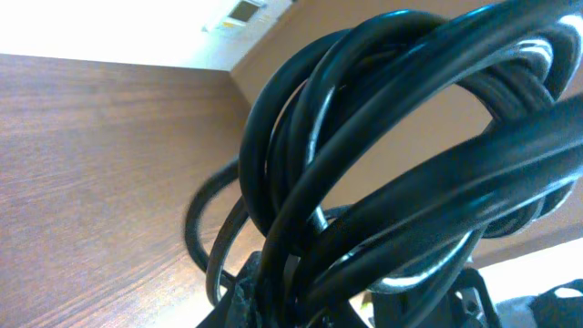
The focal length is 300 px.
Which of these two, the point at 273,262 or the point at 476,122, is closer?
the point at 273,262

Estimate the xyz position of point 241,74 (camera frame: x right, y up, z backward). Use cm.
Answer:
(-16.1, 28.8, -94.4)

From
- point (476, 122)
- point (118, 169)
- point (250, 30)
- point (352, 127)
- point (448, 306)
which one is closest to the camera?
point (352, 127)

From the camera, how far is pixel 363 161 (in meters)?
0.841

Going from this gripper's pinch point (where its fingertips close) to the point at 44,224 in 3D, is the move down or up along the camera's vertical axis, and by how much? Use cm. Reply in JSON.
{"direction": "down", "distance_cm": 4.5}

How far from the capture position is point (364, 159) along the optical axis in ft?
2.754

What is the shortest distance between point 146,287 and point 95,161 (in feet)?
0.713

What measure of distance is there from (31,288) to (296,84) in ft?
1.427

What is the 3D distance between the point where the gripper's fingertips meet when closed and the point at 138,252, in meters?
0.439

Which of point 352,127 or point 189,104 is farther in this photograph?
point 189,104

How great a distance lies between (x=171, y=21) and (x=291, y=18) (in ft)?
1.202

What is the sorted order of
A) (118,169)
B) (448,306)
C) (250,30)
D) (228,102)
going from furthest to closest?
(228,102) → (250,30) → (118,169) → (448,306)

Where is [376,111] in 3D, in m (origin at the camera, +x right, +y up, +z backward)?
(0.019, 0.012, -0.066)

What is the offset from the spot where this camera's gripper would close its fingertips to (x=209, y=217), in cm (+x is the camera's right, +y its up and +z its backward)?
(-16.4, -7.1, -49.1)

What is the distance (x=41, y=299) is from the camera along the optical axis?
34.4 centimetres

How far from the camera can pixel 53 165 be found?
0.428 meters

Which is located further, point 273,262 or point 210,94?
point 210,94

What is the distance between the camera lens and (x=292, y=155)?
0.258 feet

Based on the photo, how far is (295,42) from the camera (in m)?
0.856

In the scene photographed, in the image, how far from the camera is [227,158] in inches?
28.41

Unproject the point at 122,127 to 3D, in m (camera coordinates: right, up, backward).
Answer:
(-0.317, 0.070, -0.549)

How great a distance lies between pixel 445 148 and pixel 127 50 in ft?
2.535

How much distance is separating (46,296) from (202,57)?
2.066 feet

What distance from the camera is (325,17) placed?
80.9 cm

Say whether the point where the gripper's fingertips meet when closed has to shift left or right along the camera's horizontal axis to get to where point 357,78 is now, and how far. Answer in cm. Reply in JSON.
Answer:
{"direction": "right", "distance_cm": 1.8}

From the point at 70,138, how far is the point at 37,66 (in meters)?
0.143

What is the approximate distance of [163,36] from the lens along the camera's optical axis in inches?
24.98
